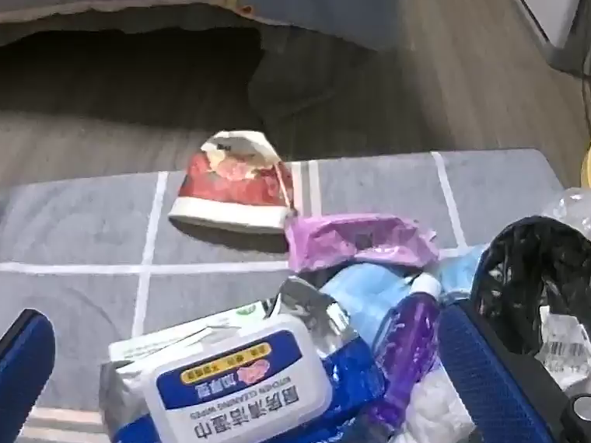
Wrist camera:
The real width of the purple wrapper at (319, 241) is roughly 3.5 cm.
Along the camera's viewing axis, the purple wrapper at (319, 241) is 34.0 cm out.
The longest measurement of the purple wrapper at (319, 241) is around 10.7 cm.
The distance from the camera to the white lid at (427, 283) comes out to 31.7 cm.
